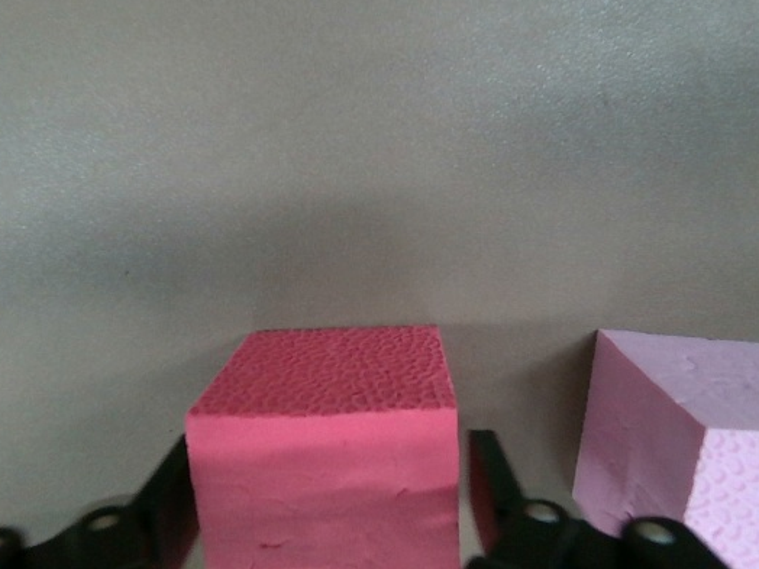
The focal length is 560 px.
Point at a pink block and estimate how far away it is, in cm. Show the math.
Location: (322, 440)
Opposite edges: (192, 465), (457, 458)
Size in the image = √((457 − 192)² + (465 − 458)²) = 265 px
Physical size ≈ 5.8 cm
Distance from the camera = focal length × physical size / size in the image = 560 × 5.8 / 265 = 12.3 cm
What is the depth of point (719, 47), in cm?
16.0
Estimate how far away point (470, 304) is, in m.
0.17
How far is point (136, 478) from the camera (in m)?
0.19
